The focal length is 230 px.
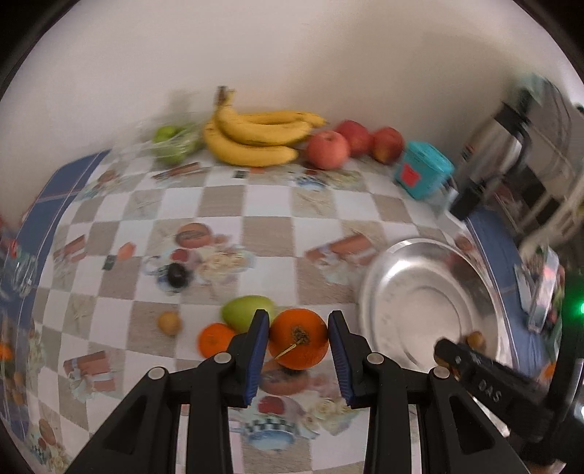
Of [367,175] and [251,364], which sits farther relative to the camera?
[367,175]

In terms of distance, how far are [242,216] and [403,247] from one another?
0.704ft

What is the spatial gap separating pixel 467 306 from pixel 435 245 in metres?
0.11

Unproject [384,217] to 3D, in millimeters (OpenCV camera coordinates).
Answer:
(137, -61, 324)

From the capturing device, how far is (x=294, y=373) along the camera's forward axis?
7.94 inches

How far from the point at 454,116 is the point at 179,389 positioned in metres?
0.68

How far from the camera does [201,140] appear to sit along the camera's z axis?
34.8 centimetres

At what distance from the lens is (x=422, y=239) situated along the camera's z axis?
27.0cm

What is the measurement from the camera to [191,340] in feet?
0.67

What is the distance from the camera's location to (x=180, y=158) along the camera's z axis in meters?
0.33

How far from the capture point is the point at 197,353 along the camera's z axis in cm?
19.9

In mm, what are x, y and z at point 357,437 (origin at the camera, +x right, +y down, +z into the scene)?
(63, 185, 167)

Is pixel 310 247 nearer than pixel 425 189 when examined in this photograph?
Yes

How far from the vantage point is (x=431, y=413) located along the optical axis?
48 millimetres

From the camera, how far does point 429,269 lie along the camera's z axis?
28.2 cm

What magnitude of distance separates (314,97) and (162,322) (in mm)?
465

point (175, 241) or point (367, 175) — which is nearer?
point (175, 241)
